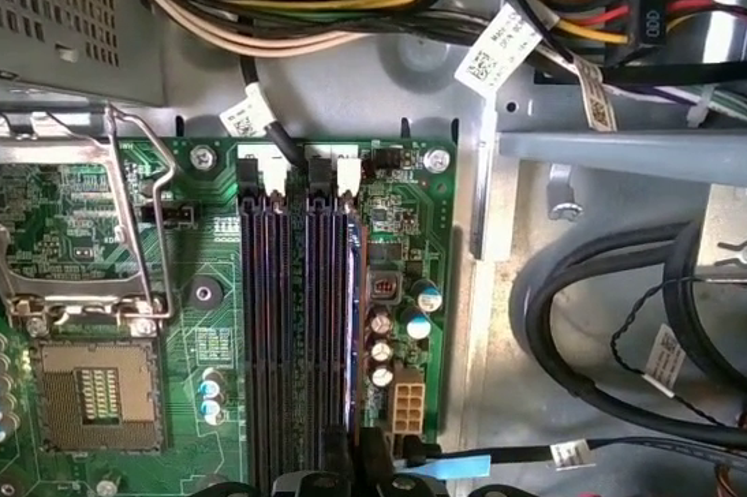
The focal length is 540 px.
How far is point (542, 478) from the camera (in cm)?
21.4
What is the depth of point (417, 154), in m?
0.167
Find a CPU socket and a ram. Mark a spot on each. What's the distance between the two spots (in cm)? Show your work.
CPU socket: at (94, 389), depth ≈ 18.5 cm
Ram: at (357, 340), depth ≈ 17.2 cm
Difference in the image plane ≈ 9.1 cm
Depth difference = 18.5 - 17.2 = 1.3 cm
Distance = √(difference in the image plane² + depth difference²) = √(9.1² + 1.3²) = 9.2 cm
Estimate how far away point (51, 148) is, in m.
0.139
